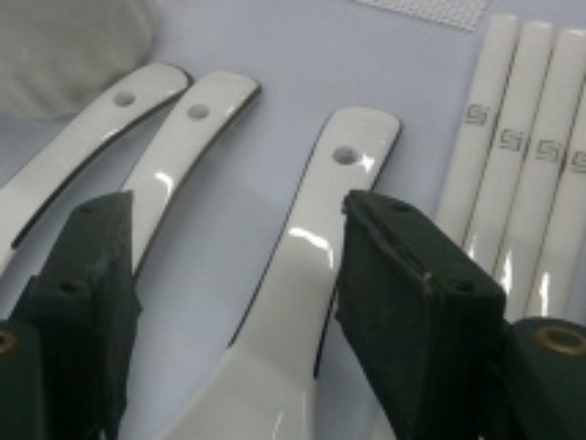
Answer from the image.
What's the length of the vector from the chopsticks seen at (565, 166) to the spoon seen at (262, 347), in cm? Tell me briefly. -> Close to 7.6 cm.
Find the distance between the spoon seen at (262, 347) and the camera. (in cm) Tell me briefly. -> Around 13.2 cm.
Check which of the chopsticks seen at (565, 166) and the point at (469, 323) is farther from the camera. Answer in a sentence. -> That's the chopsticks seen at (565, 166).
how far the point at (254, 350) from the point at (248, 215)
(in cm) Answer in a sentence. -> That's roughly 3.5 cm.
